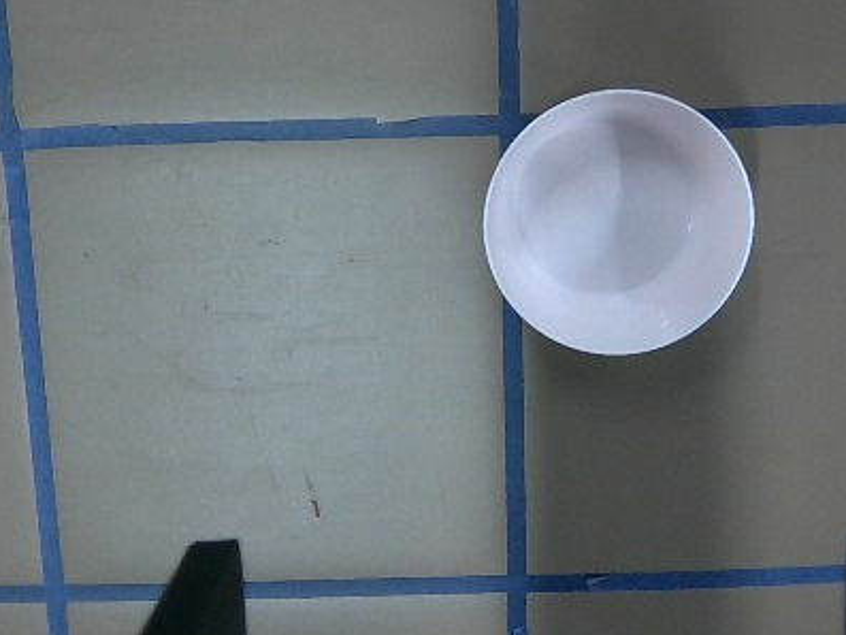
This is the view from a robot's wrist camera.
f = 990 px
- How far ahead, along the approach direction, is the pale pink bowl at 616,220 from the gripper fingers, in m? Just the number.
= 0.321
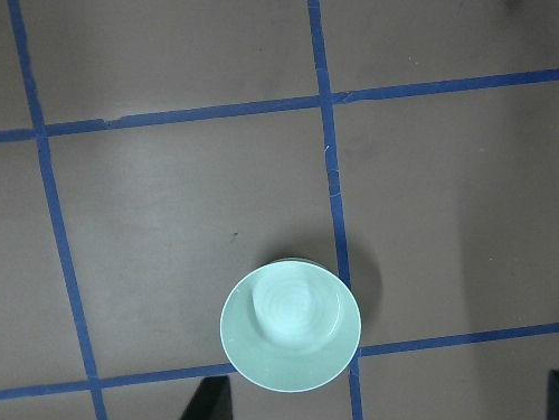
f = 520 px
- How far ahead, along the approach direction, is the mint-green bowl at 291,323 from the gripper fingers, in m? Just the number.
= 0.314
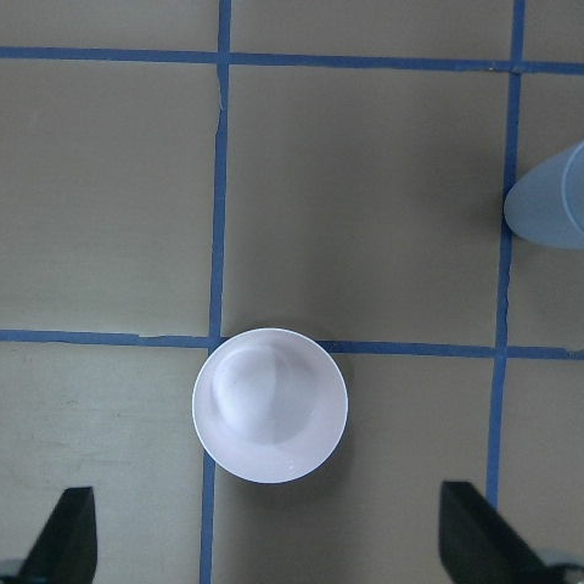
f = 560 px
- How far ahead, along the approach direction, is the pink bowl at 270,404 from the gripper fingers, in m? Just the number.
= 0.309
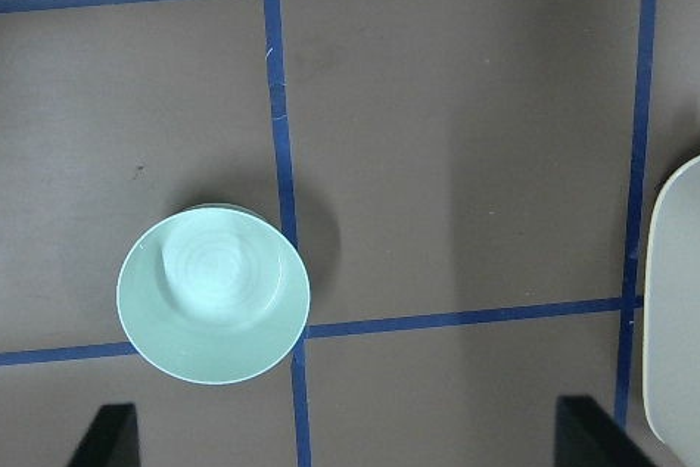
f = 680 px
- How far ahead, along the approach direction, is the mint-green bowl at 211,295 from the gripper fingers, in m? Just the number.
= 0.300
